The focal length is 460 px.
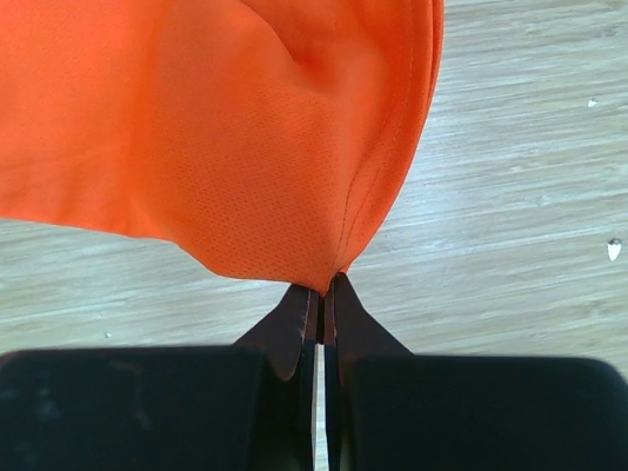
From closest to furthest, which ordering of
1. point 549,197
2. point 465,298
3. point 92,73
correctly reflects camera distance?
1. point 92,73
2. point 549,197
3. point 465,298

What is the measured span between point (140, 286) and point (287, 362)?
205mm

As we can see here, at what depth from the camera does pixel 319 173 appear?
16.3cm

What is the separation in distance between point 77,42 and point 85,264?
11.3 centimetres

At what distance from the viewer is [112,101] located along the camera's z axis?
209mm

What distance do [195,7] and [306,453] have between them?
0.610 feet

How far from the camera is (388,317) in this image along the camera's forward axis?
27.4cm

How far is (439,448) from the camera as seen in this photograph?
3.1 centimetres

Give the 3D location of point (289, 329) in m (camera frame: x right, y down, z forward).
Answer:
(-0.005, 0.019, 0.093)

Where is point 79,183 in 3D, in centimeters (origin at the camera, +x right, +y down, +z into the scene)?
(-11.1, -2.5, 22.1)

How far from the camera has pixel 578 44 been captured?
0.224 m

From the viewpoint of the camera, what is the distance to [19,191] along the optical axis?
22.3 cm

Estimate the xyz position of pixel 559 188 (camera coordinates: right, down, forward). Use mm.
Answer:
(138, -26, 251)

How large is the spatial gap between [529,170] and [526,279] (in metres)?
0.067

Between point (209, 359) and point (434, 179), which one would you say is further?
point (434, 179)

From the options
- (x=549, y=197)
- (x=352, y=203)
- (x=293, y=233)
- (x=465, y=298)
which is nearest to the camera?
(x=293, y=233)

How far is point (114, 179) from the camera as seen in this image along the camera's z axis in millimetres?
218

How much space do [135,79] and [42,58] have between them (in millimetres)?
40

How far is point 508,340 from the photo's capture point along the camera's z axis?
28.5cm

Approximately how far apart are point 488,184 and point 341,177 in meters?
0.118

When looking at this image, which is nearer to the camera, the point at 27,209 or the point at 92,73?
the point at 92,73

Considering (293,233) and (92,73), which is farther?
(92,73)

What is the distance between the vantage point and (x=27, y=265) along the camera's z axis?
250 millimetres
